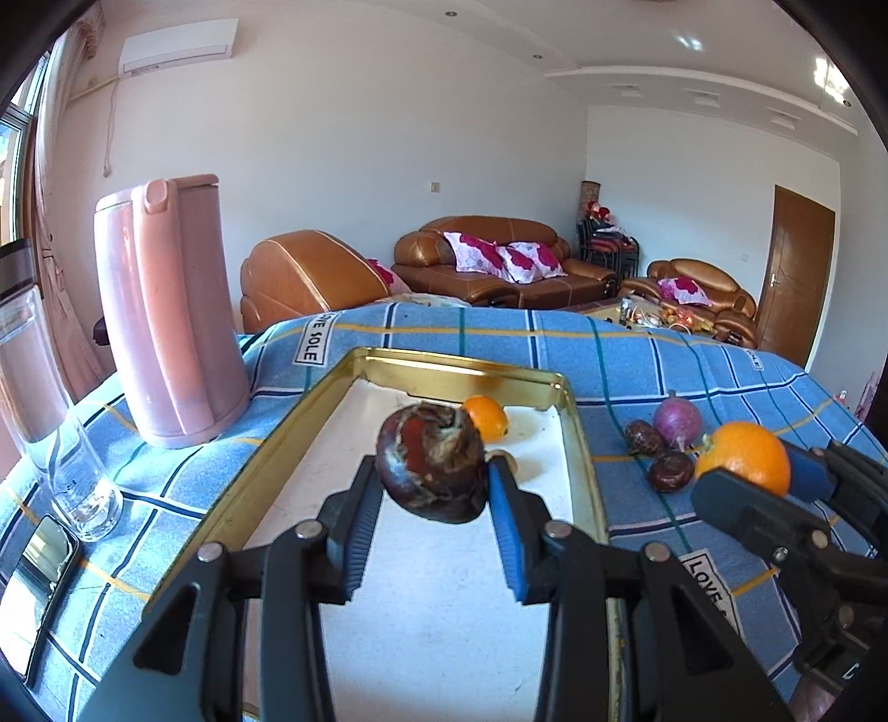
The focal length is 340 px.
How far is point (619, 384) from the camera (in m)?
0.329
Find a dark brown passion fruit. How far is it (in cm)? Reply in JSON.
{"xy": [430, 461], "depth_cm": 10.1}
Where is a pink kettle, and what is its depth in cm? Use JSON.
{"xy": [166, 310], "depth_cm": 15.7}
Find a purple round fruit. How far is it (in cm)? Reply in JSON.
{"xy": [676, 415], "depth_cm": 24.8}
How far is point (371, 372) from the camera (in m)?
0.320
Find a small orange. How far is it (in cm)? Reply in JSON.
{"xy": [487, 417], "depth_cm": 25.5}
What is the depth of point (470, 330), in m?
0.355
